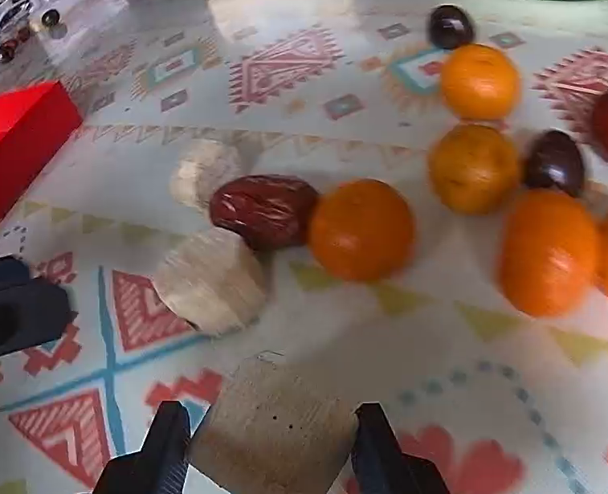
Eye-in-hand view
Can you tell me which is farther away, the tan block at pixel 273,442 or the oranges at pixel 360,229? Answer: the oranges
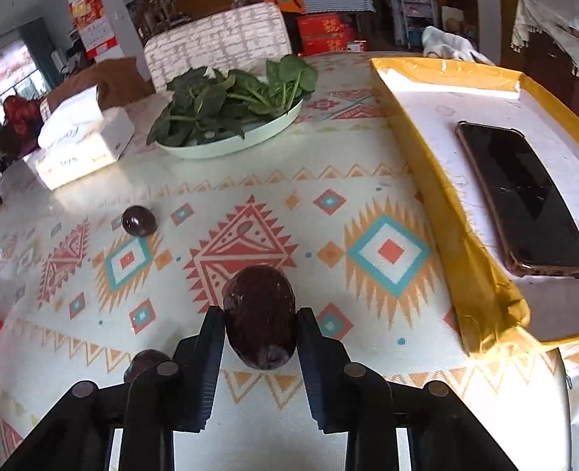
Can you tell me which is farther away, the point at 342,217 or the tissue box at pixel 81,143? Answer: the tissue box at pixel 81,143
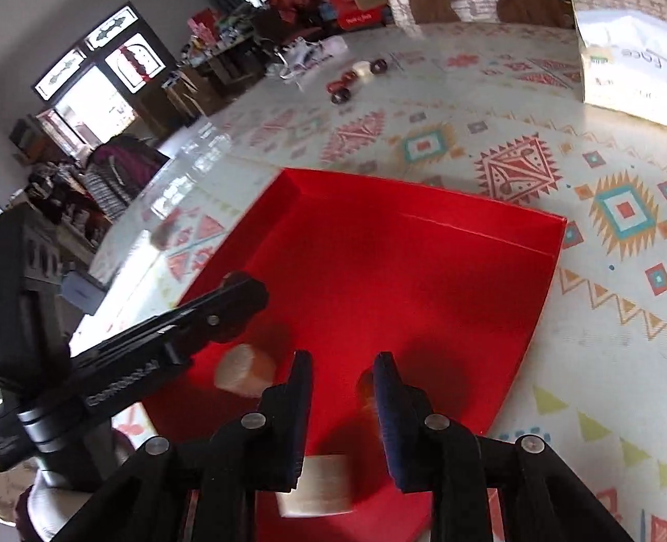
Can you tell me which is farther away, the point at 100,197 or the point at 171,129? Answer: the point at 171,129
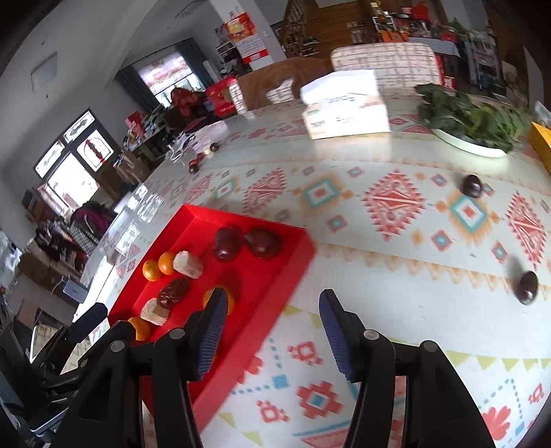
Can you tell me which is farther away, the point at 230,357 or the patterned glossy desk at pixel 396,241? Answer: the patterned glossy desk at pixel 396,241
